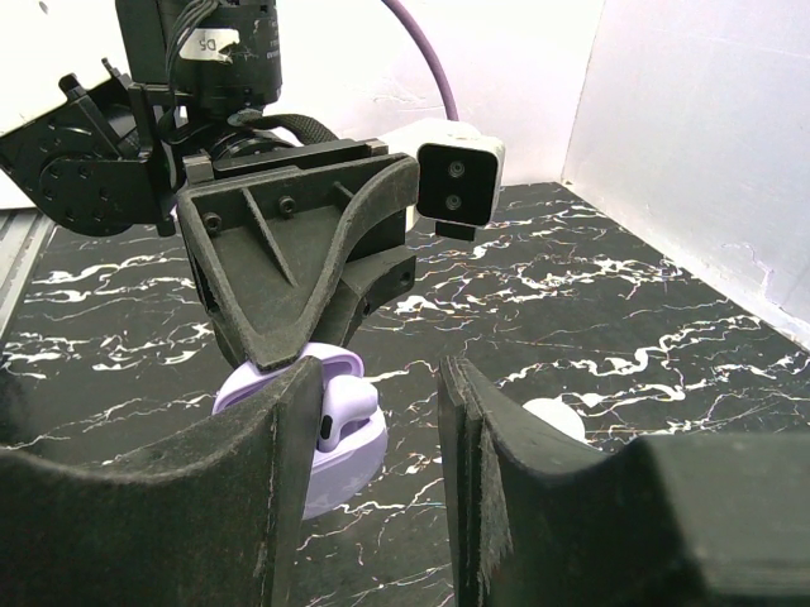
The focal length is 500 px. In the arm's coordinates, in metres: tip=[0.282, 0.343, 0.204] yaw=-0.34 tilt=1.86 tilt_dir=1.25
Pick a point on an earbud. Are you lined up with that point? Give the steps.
Earbud: pixel (344, 407)
Where the gripper would land if it went straight down: (376, 395)
Gap right in the picture ≈ -0.010 m
Gap up in the picture ≈ -0.006 m
Picture right, in the arm's axes = (cos(yaw), sin(yaw)) = (cos(-0.34), sin(-0.34)) = (0.943, -0.333)
Picture up, in the arm's axes = (-sin(yaw), cos(yaw)) = (0.333, 0.943)
Move = gap right × picture right + gap up × picture up = -0.010 × (0.943, -0.333) + (-0.006) × (0.333, 0.943) = (-0.011, -0.002) m
New position = tip + move = (0.282, 0.343) + (-0.011, -0.002) = (0.271, 0.341) m
Length of the move = √((-0.011)² + (-0.002)²) = 0.011 m
Lined up (within 0.02 m)? 0.011 < 0.02, so yes
